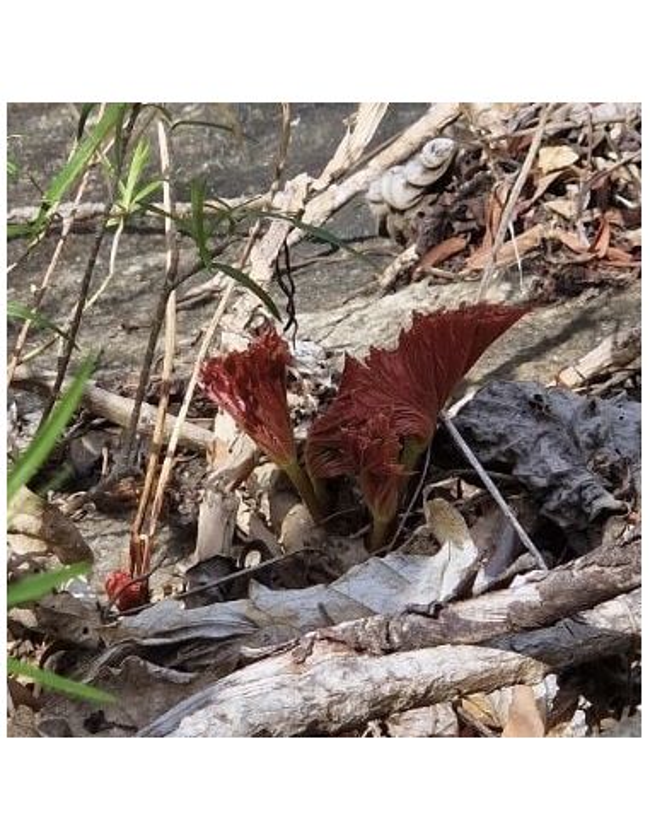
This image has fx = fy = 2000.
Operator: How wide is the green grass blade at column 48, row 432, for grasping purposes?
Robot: 0.007 m
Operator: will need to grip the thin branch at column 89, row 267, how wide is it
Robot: 0.003 m
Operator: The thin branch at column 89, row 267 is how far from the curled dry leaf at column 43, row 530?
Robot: 0.115 m
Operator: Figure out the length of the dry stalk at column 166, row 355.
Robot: 0.184 m
